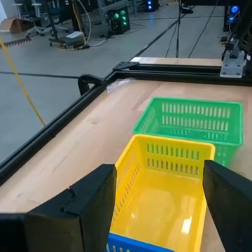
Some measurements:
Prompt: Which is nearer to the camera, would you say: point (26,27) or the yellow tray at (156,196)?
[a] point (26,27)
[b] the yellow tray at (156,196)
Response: [b]

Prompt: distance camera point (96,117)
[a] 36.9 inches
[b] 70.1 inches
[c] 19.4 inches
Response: [c]

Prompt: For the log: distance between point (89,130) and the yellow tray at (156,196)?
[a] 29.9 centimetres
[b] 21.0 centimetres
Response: [b]

